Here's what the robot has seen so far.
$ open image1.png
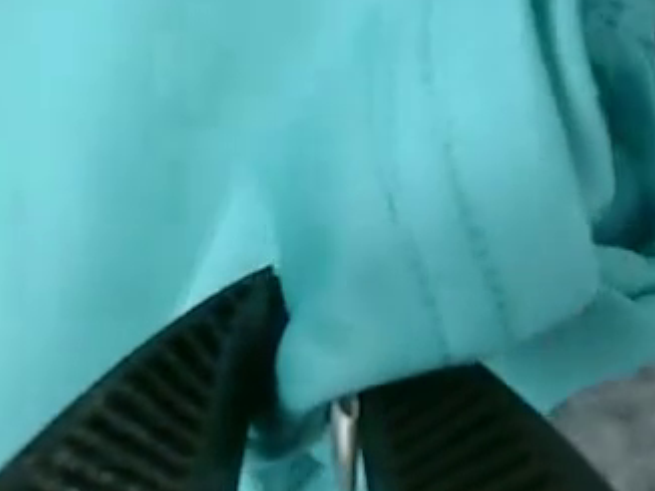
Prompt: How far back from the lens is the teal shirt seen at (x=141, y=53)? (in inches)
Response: 5.7 in

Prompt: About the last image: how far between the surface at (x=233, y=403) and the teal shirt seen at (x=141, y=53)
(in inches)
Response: 2.5 in

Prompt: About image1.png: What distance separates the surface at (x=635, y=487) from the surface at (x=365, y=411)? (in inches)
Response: 2.3 in

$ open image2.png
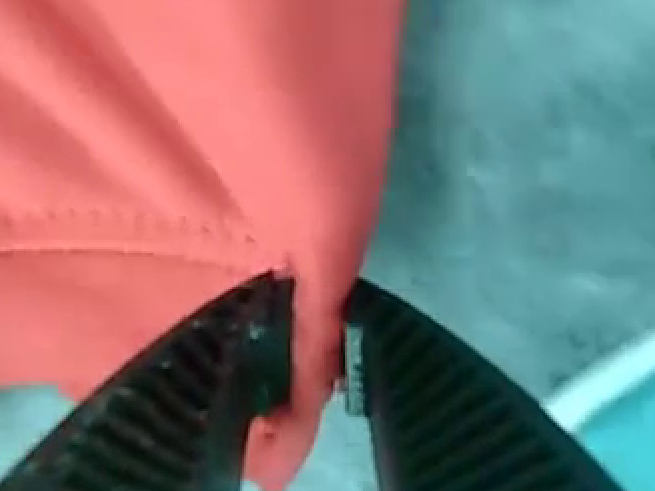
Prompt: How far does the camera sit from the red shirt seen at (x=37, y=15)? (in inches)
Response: 5.7 in

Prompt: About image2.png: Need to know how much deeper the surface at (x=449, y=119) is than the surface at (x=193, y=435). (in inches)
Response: 1.8 in

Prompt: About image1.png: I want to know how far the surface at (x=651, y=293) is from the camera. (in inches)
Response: 4.8 in

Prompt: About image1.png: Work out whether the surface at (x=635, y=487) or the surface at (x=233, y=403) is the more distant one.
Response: The surface at (x=635, y=487)

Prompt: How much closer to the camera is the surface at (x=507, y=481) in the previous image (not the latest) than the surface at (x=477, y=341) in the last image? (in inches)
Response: 3.2 in

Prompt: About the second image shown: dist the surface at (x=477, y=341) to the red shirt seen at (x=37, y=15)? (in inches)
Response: 3.8 in

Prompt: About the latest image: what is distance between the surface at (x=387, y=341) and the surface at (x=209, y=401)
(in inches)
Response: 1.0 in

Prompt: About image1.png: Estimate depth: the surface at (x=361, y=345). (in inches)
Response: 4.4 in

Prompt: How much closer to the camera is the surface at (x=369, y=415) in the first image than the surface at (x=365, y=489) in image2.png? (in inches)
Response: 3.9 in

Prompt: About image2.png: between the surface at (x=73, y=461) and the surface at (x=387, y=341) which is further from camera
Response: The surface at (x=387, y=341)

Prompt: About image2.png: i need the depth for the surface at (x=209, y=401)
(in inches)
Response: 4.2 in

